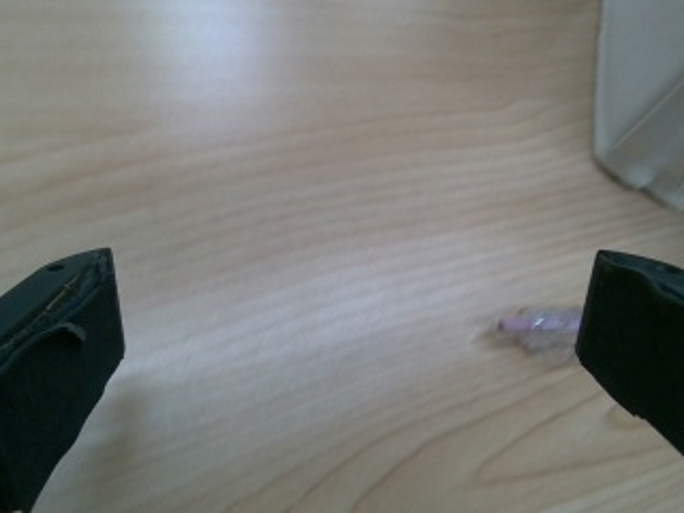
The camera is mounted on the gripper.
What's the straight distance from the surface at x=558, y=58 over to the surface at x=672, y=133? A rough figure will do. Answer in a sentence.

The real-world distance between the surface at x=558, y=58 and the surface at x=672, y=133 is approximately 9 centimeters.

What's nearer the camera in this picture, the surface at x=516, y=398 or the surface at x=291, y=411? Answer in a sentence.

Looking at the surface at x=516, y=398 and the surface at x=291, y=411, what sits nearer the lens is the surface at x=291, y=411.

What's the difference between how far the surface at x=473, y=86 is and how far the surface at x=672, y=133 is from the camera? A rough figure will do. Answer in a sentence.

The surface at x=473, y=86 is more remote from the camera than the surface at x=672, y=133 by 3 centimeters.

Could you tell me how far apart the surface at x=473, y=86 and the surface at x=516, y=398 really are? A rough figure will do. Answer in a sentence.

From the surface at x=473, y=86 to the surface at x=516, y=398 it is 14 centimeters.

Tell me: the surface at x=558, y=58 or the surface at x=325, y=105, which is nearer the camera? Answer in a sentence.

Of the surface at x=558, y=58 and the surface at x=325, y=105, the camera is closer to the surface at x=325, y=105.

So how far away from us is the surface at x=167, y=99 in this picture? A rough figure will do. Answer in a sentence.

From where the picture was taken, the surface at x=167, y=99 is about 16 centimeters away.

